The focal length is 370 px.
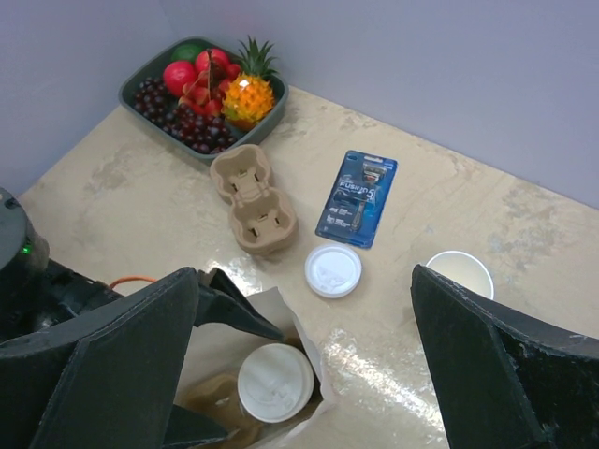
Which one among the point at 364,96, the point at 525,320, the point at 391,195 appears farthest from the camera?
the point at 364,96

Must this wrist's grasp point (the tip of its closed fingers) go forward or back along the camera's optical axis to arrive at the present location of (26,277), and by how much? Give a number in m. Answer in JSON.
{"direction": "forward", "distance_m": 0.031}

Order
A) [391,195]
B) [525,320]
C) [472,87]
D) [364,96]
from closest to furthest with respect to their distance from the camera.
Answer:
[525,320] → [472,87] → [391,195] → [364,96]

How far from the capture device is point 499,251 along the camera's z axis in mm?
611

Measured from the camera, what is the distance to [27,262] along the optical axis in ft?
0.57

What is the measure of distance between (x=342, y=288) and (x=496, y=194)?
333mm

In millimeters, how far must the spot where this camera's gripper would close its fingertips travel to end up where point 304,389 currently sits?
319

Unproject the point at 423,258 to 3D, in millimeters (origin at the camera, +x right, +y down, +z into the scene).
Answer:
(197, 48, 621)

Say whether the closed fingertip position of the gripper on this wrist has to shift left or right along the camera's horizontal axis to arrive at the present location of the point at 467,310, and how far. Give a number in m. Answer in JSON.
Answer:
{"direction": "right", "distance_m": 0.044}

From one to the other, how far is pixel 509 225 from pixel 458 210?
0.287 ft

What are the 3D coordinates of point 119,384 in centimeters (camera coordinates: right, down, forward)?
(-4.5, 3.7, 8.7)

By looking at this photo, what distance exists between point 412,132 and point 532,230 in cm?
28.7

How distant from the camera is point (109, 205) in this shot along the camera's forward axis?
2.449 ft

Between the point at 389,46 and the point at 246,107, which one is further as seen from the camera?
the point at 246,107

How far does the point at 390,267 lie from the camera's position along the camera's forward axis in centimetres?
62.0

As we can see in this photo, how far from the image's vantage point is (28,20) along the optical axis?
685mm

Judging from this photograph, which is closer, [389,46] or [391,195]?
[389,46]

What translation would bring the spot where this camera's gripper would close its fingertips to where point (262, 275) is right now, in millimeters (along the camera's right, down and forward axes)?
(-76, 61, 491)

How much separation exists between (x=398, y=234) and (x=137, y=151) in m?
0.58

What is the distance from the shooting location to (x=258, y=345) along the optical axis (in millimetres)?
491

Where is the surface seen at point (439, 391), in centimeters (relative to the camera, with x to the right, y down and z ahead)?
(4.3, 5.2, 11.9)

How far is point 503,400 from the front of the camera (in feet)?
0.26

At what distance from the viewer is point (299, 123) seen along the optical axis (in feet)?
2.58

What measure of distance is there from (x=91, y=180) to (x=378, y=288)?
0.64m

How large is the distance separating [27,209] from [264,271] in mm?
543

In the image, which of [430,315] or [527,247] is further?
[527,247]

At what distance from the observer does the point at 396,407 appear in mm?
525
